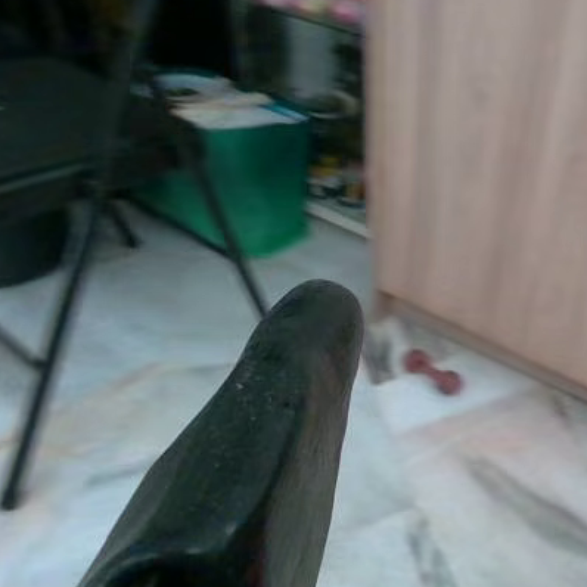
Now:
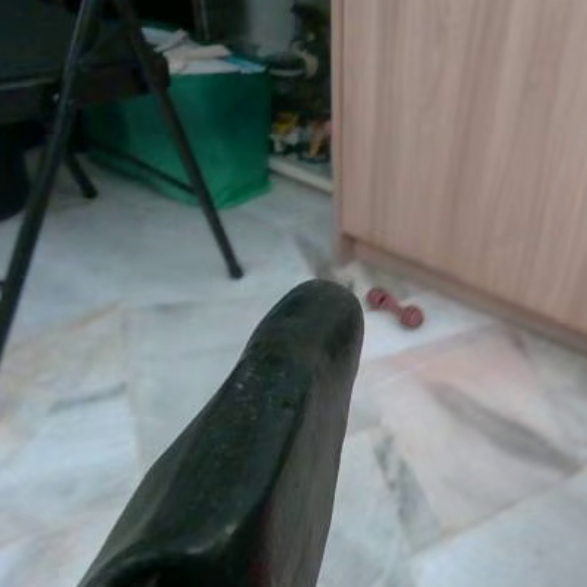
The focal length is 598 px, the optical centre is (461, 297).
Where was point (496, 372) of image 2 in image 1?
[537, 445]
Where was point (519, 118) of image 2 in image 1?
[565, 191]
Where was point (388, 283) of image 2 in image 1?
[426, 342]
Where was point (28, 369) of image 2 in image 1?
[66, 439]
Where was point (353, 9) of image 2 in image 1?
[390, 74]
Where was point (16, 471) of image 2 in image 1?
[49, 555]
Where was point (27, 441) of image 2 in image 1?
[61, 521]
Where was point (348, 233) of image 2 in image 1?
[385, 291]
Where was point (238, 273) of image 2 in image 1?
hidden
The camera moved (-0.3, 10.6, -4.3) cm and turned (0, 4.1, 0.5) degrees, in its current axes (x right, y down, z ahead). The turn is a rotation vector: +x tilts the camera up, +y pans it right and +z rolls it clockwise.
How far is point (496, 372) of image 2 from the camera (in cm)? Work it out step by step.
Match in image 1: (537, 445)
Lens distortion: small
Corrected for the turn = (537, 445) rotated by (0, -4.1, -0.5) degrees = (495, 444)
Parallax in y = 444 - 372 = 72 px
Pixels from centre = 444 - 297 = 147 px
Depth = (focal length · move down - pixels from centre · move ahead) / parallax = (598 · 10.6 - 147 · (-4.3)) / 72 = (6338.8 - (-632.1)) / 72 = 6970.9 / 72 = 96.8 cm
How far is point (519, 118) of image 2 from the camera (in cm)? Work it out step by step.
Match in image 1: (565, 191)
Lens distortion: small
Corrected for the turn = (565, 191) rotated by (0, -4.1, -0.5) degrees = (520, 191)
Parallax in y = 191 - 118 = 73 px
Pixels from centre = 191 - 297 = -106 px
Depth = (focal length · move down - pixels from centre · move ahead) / parallax = (598 · 10.6 - (-106) · (-4.3)) / 73 = (6338.8 - 455.8) / 73 = 5883 / 73 = 80.6 cm
